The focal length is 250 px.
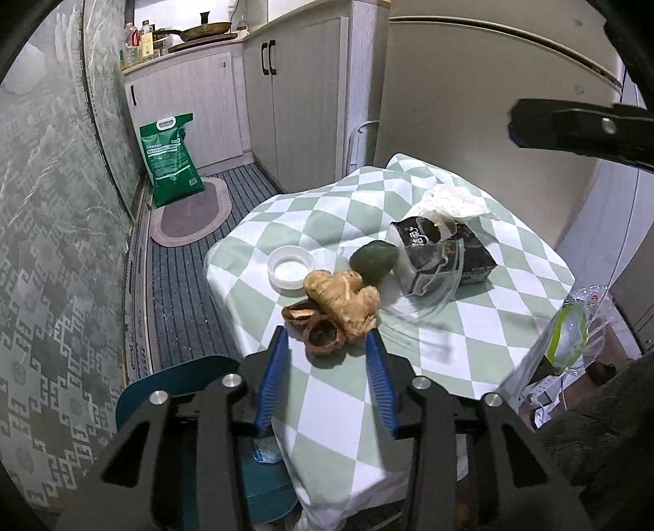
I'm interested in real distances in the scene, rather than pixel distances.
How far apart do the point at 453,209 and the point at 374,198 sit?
2.78 inches

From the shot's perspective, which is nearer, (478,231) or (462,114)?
(478,231)

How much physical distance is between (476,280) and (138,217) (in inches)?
43.21

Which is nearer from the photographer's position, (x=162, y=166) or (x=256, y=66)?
(x=256, y=66)

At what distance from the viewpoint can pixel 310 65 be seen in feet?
1.489

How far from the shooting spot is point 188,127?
96.1cm

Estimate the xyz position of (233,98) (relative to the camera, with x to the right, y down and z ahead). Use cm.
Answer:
(-45.4, -85.5, 97.2)

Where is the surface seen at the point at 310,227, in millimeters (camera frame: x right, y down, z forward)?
(-11, -33, 188)

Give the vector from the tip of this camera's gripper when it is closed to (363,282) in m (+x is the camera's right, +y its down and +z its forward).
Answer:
(0.025, -0.027, 0.031)

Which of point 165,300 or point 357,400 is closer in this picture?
point 357,400

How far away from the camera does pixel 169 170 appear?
945 mm

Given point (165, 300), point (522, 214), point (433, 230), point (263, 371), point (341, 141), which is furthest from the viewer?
point (165, 300)

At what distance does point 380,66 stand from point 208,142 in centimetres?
102.2

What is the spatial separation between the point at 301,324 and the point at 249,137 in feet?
4.409

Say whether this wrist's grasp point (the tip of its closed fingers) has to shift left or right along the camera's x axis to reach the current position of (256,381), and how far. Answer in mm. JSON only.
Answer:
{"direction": "left", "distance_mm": 23}

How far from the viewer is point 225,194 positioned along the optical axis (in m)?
1.069

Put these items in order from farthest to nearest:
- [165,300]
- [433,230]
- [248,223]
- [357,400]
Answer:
[165,300], [248,223], [433,230], [357,400]

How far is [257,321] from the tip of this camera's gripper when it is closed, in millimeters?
37

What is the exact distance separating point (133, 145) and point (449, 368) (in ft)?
4.892

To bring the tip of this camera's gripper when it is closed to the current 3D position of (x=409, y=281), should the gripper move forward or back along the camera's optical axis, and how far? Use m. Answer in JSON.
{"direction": "forward", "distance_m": 0.025}

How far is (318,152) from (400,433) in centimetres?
65.2

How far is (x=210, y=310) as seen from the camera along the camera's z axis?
66.0cm

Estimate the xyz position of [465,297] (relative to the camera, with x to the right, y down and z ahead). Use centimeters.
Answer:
(9.9, 1.9, 15.6)

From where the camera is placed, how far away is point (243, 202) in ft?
3.337

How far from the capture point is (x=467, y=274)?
15.3 cm

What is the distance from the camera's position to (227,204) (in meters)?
1.007

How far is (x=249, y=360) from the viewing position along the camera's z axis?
0.091 metres
